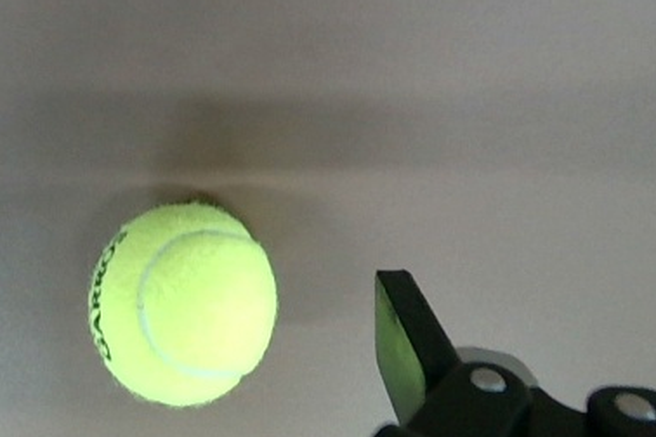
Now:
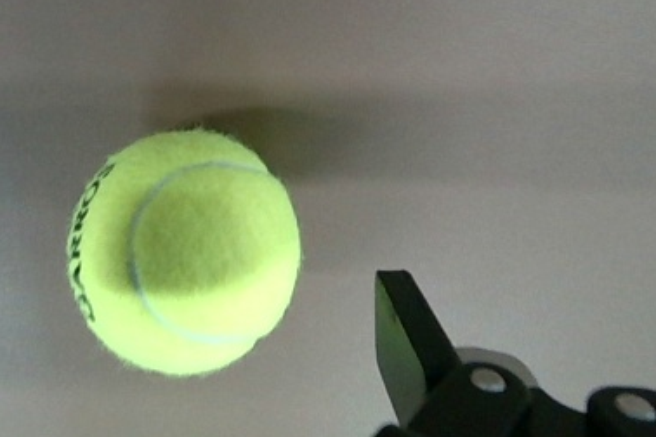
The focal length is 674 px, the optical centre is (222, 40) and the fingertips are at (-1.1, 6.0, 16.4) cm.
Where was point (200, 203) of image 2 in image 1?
[195, 264]
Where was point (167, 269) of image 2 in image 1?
[169, 317]
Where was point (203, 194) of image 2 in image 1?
[197, 257]
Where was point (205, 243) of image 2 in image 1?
[199, 297]
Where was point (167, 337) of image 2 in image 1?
[169, 372]
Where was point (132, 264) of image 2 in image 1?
[141, 313]
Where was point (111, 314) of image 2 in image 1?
[124, 354]
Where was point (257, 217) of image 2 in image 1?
[241, 275]
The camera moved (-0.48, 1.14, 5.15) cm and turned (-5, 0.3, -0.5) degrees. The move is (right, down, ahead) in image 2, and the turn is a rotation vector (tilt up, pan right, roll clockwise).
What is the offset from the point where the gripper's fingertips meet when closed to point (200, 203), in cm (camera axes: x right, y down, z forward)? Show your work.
In image 1: (195, 264)
Lens distortion: small
With the camera's turn undone = (195, 264) rotated by (5, -0.3, 0.5) degrees = (191, 200)
Shift in x = 191 − 200 = -9 px, too small to triangulate
Depth ≈ 17.1 cm
Right of the camera = (x − centre x) × depth / focal length = (200 − 222) × 17.1 / 674 = -0.6 cm
Down from the camera = (y − centre y) × depth / focal length = (203 − 40) × 17.1 / 674 = 4.1 cm
Offset = (right, down, depth) − fingertips = (-0.6, 4.1, 17.1) − (-1.1, 6.0, 16.4) = (0.5, -1.9, 0.7) cm
Between the fingers? maybe
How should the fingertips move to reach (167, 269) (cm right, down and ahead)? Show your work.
In image 1: (169, 317)
Lens distortion: small
With the camera's turn undone = (169, 317) rotated by (5, -0.3, 0.5) degrees = (165, 250)
Shift in y = 250 − 269 = -19 px
Pixels from centre = 250 − 40 = 210 px
Depth = (focal length × move down − pixels from centre × move ahead) / shift = (674 × 1.14 − 210 × 5.15) / (-19) = (768.36 − 1081.5) / (-19) = -313.14 / (-19) = 16.5 cm
Right of the camera = (x − centre x) × depth / focal length = (167 − 222) × 16.5 / 674 = -1.3 cm
Down from the camera = (y − centre y) × depth / focal length = (269 − 40) × 16.5 / 674 = 5.6 cm
Offset = (right, down, depth) − fingertips = (-1.3, 5.6, 16.5) − (-1.1, 6.0, 16.4) = (-0.2, -0.4, 0.1) cm
Between the fingers? yes
